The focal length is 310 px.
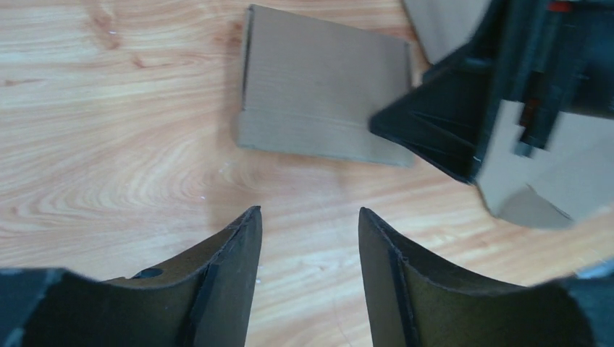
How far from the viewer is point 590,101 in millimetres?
146

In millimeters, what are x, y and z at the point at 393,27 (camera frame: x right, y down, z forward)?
(73, -135, 283)

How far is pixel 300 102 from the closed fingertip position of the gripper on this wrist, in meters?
0.092

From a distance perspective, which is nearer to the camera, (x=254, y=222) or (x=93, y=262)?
(x=254, y=222)

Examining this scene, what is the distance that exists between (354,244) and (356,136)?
9.1 centimetres

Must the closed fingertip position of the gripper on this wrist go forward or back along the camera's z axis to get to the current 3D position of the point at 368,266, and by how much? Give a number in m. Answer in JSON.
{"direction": "back", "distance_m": 0.031}

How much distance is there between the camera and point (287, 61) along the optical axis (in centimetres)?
21.4

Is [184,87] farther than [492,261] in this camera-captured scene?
No

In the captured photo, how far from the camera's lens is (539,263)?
30.9 cm

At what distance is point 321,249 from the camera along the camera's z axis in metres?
0.248

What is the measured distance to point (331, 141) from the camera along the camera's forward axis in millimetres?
213

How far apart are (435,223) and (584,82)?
0.161 metres

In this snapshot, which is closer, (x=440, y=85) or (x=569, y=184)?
(x=440, y=85)

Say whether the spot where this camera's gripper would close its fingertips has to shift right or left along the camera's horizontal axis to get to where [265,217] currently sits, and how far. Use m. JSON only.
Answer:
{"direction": "left", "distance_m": 0.034}

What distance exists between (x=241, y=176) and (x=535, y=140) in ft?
0.610

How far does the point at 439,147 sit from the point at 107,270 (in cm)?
22.7

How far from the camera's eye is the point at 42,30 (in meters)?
0.205

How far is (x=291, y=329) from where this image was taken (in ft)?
0.775

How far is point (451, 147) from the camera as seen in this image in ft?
0.589

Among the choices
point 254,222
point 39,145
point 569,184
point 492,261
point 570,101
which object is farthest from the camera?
point 569,184

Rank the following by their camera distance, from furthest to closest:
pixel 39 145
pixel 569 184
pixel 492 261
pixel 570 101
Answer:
1. pixel 569 184
2. pixel 492 261
3. pixel 39 145
4. pixel 570 101

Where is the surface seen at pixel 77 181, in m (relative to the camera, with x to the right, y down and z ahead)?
(-0.156, 0.003, 0.204)

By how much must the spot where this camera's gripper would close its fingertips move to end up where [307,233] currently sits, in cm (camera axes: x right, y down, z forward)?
(-0.3, 2.7, 9.6)

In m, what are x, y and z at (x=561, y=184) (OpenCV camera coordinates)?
(0.255, 0.008, 0.317)

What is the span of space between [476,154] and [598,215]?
294 mm

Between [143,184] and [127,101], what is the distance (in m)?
0.059

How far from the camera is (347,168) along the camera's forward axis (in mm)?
260
